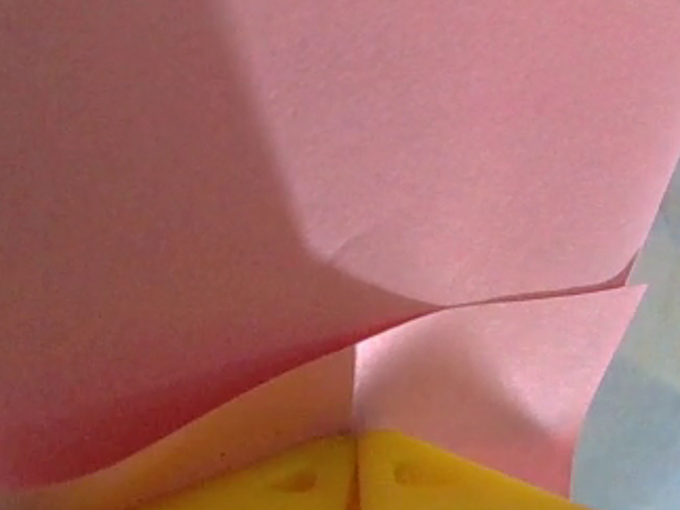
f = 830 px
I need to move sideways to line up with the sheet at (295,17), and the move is 5 mm left.
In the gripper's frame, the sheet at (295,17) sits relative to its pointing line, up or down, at 54 mm up.
